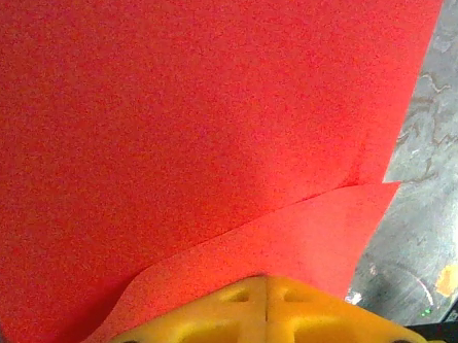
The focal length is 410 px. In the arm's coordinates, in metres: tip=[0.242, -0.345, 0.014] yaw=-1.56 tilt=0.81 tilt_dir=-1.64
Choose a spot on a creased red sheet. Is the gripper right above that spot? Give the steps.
Creased red sheet: at (180, 86)
Going straight down, the gripper lands at: (257, 295)
Gap right in the picture ≈ -0.015 m
Gap up in the picture ≈ 0.056 m
Picture right, in the arm's axes = (cos(yaw), sin(yaw)) = (cos(-1.56), sin(-1.56)) = (0.011, -1.000)
Picture up, in the arm's axes = (-sin(yaw), cos(yaw)) = (1.000, 0.011)
Move = gap right × picture right + gap up × picture up = -0.015 × (0.011, -1.000) + 0.056 × (1.000, 0.011) = (0.056, 0.016) m
New position = tip + move = (0.242, -0.345) + (0.056, 0.016) = (0.298, -0.329) m
Length of the move = √(0.056² + 0.016²) = 0.058 m
Lined up (within 0.02 m)? 0.058 ≥ 0.02, so no
